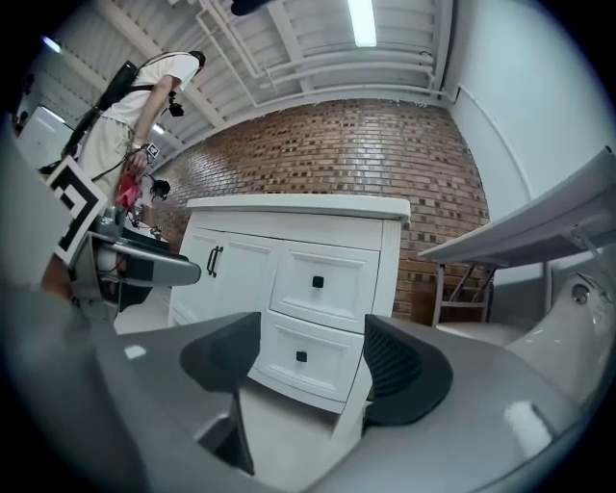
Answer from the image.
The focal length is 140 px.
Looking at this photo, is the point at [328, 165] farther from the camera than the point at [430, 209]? Yes.
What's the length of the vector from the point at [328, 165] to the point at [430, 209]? Straight line: 732mm.
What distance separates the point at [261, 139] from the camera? The depth is 1294mm.
